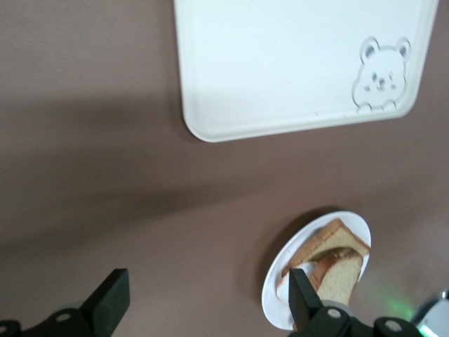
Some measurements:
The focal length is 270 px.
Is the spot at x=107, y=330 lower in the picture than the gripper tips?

Yes.

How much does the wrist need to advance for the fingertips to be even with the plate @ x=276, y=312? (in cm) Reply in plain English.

Along where the gripper points, the separation between its tips and the plate @ x=276, y=312 is 26 centimetres.

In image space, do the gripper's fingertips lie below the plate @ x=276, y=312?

No.

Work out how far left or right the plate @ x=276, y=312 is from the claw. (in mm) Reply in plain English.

The lateral move that lines the hand up with the plate @ x=276, y=312 is 92 millimetres right.

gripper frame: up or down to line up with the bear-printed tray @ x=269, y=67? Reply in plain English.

In the tool frame, pointing straight at the bear-printed tray @ x=269, y=67 requires the gripper to move up.

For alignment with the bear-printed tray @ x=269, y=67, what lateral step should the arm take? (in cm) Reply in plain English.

Seen from the wrist camera, the bear-printed tray @ x=269, y=67 is offset from the fingertips by 6 centimetres right.

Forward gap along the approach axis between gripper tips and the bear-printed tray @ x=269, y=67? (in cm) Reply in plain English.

In the pointing direction, the distance still to close between the jaws and the bear-printed tray @ x=269, y=67 is 17 centimetres.

